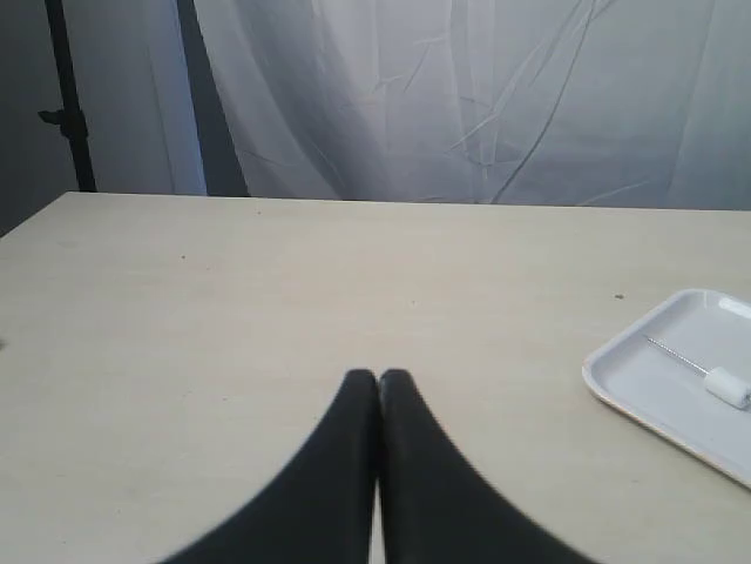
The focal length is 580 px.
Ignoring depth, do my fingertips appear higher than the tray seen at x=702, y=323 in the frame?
no

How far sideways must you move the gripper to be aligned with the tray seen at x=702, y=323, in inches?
10 to the right

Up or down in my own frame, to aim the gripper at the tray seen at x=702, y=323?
down

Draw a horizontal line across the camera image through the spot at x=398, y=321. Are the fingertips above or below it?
below

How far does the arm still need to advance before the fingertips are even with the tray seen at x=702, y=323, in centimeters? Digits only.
32

